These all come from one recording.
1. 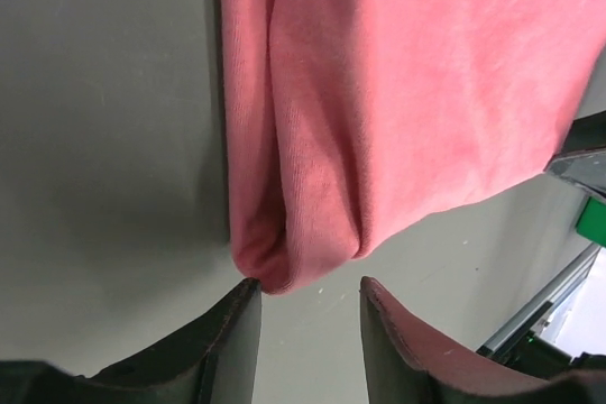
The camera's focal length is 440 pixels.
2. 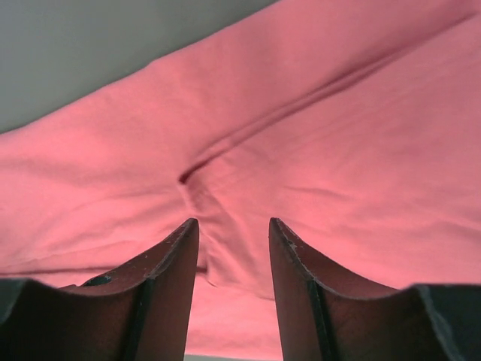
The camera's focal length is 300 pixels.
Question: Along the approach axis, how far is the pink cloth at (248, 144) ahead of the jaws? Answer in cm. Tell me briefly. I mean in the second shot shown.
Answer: Approx. 6.6 cm.

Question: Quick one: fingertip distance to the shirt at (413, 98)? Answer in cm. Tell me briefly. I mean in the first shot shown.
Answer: roughly 8.1 cm

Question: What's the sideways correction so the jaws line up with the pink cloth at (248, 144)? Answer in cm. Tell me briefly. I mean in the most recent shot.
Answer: 0.9 cm right.

